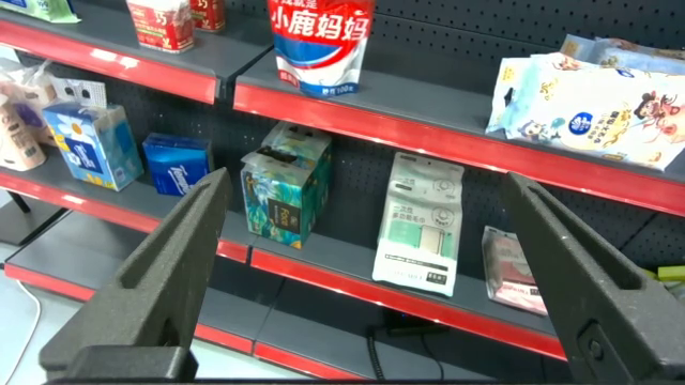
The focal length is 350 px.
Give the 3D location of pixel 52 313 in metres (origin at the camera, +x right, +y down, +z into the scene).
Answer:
(-0.900, 0.357, 1.074)

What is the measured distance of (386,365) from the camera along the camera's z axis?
3.293ft

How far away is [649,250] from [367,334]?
2.504 feet

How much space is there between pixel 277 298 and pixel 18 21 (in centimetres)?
86.2

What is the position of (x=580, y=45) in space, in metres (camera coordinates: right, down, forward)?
(0.356, -0.231, 0.530)

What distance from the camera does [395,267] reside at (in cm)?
75.1

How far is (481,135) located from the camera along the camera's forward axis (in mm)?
488

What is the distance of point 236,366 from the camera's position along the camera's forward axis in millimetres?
1034

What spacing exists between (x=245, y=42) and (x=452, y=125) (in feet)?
1.331

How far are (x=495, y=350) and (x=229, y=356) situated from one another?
0.807 m

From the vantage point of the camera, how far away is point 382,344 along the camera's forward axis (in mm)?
1042

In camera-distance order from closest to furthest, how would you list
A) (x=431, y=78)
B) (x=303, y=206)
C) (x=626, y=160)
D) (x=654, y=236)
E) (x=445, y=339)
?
1. (x=626, y=160)
2. (x=431, y=78)
3. (x=303, y=206)
4. (x=654, y=236)
5. (x=445, y=339)

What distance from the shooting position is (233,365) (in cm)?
103.6

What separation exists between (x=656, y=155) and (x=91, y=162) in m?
1.047

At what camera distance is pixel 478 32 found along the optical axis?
670 millimetres

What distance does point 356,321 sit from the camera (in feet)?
3.539

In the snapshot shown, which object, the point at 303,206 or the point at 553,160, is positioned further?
the point at 303,206

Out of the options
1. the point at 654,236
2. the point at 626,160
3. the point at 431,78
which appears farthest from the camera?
the point at 654,236

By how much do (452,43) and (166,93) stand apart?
2.337 feet

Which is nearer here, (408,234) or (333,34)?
(333,34)

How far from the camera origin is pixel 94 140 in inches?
29.95

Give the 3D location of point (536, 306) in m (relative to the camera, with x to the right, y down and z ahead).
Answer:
(0.408, 0.231, 0.746)
